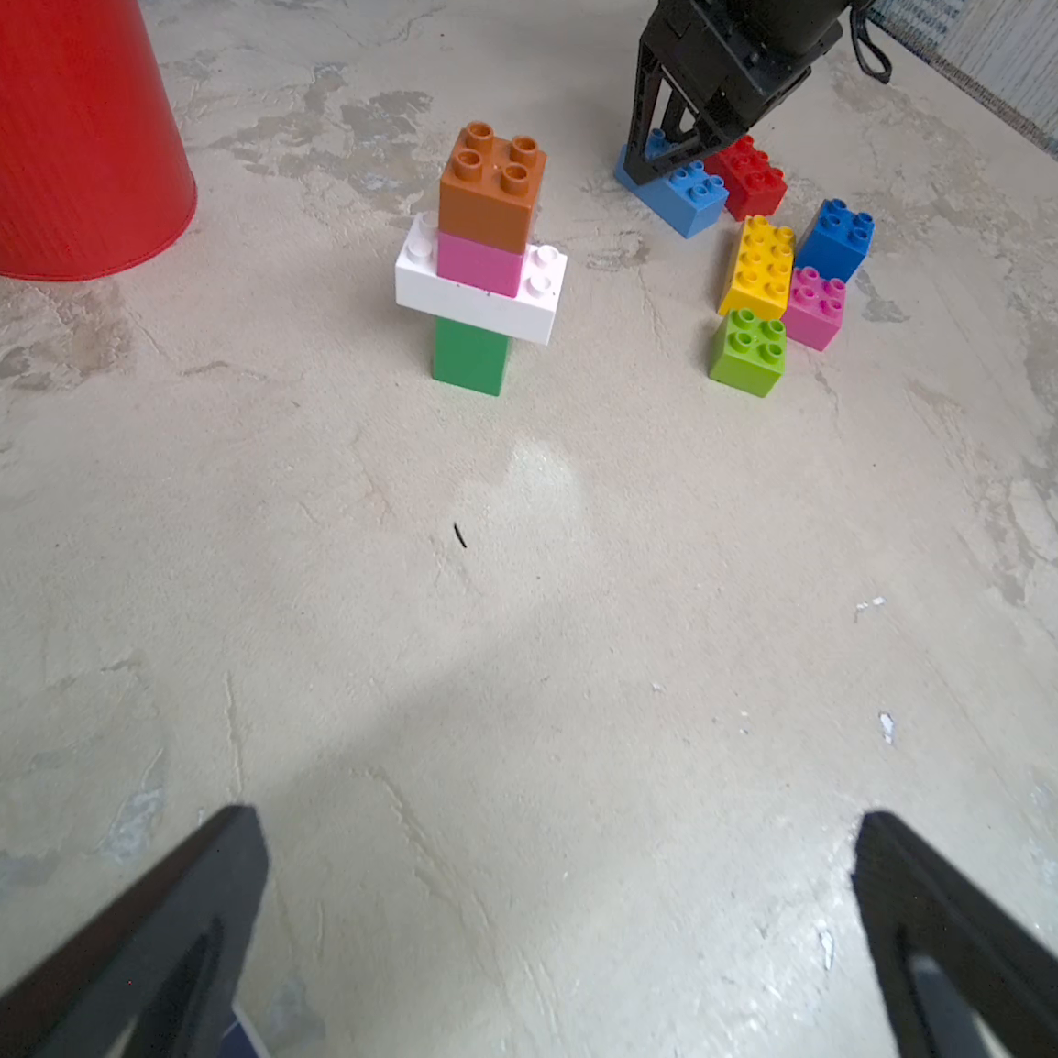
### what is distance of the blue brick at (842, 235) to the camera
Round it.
I'd estimate 35 centimeters.

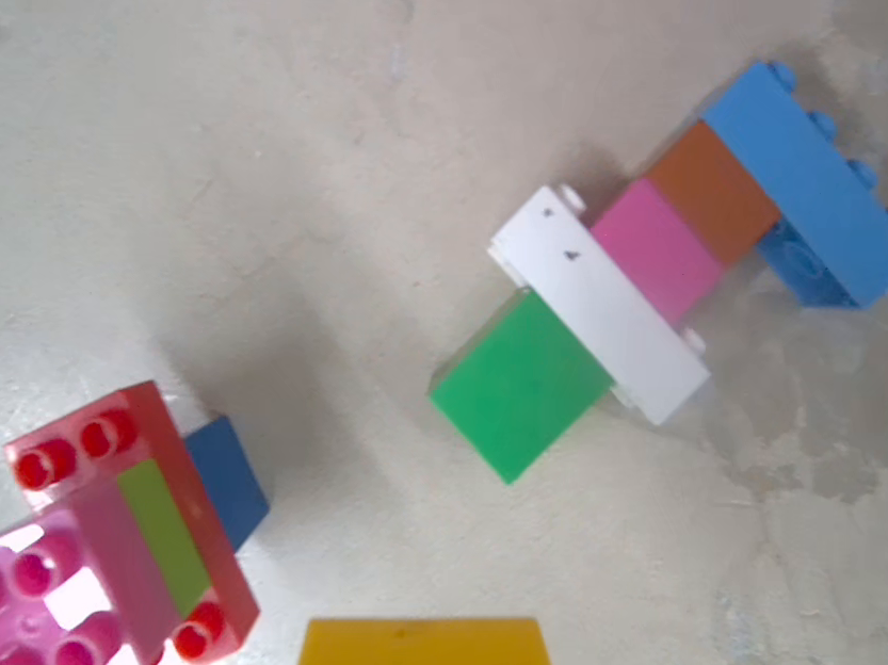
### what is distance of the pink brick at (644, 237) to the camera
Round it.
I'd estimate 18 centimeters.

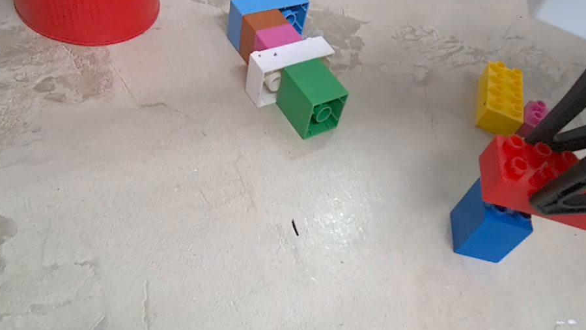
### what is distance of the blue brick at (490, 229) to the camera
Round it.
I'd estimate 27 centimeters.

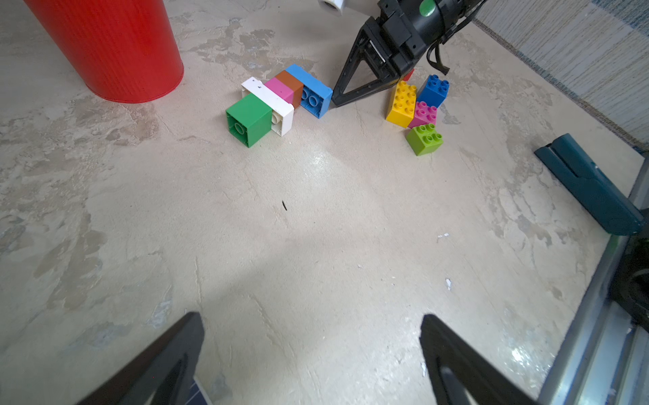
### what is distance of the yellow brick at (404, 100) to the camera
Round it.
I'd estimate 32 centimeters.

